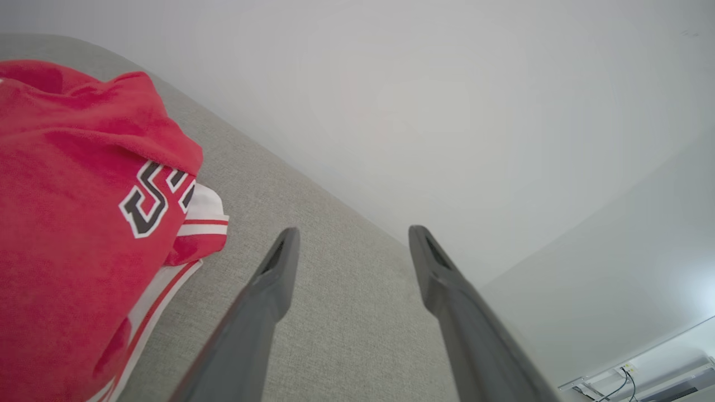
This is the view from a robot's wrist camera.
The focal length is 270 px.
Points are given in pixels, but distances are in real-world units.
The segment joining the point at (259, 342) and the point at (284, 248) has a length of 0.030 m.
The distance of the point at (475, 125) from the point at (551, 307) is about 0.837 m.
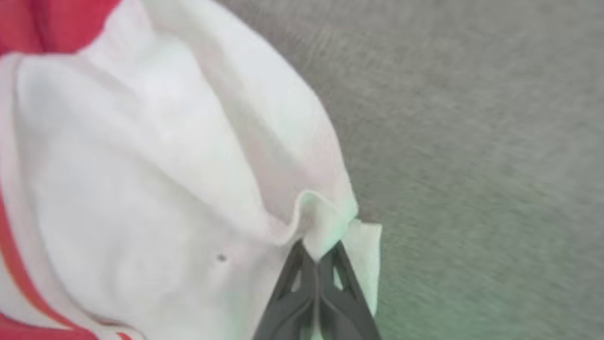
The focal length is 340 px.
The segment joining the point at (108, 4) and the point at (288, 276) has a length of 0.115 m.
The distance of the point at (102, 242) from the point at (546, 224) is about 0.155 m.
